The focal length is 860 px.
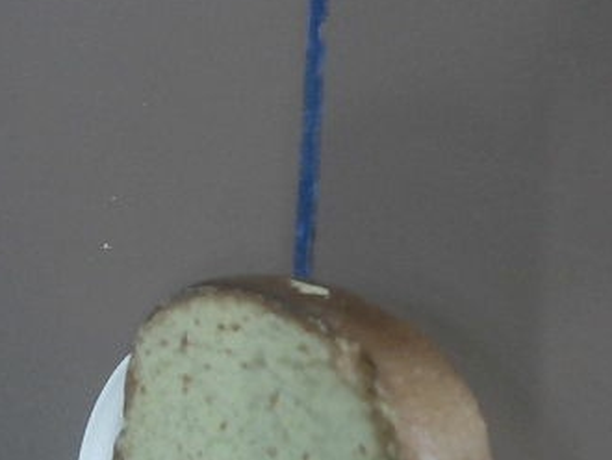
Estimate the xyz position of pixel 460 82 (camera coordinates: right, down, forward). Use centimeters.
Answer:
(5.5, -5.3, 30.5)

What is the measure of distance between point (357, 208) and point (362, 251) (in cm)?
1.7

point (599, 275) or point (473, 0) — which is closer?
point (599, 275)

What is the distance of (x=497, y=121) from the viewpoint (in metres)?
0.30

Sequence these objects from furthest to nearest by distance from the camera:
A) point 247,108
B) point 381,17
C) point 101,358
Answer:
1. point 101,358
2. point 247,108
3. point 381,17

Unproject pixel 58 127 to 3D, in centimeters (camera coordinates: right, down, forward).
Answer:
(-12.8, -5.4, 44.8)

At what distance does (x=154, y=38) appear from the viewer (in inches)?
15.81

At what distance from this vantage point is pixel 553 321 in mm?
285

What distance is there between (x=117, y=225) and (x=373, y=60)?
0.530 ft

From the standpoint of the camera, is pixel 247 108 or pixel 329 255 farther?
pixel 247 108

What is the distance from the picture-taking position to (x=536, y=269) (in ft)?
0.95

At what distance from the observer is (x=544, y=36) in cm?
28.6

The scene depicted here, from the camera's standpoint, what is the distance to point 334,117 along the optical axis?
1.112 feet

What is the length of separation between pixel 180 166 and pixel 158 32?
0.212 ft

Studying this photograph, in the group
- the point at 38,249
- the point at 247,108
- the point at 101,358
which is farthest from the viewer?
the point at 38,249

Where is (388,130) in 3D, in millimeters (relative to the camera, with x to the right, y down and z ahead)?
(31, -38, 324)

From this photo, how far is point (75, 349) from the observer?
1.445 ft

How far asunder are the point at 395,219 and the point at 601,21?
10.1cm

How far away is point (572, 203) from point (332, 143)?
0.10 meters

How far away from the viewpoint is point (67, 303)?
0.44m

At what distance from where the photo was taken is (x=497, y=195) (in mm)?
297

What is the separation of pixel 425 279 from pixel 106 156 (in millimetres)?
187

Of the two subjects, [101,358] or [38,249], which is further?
[38,249]
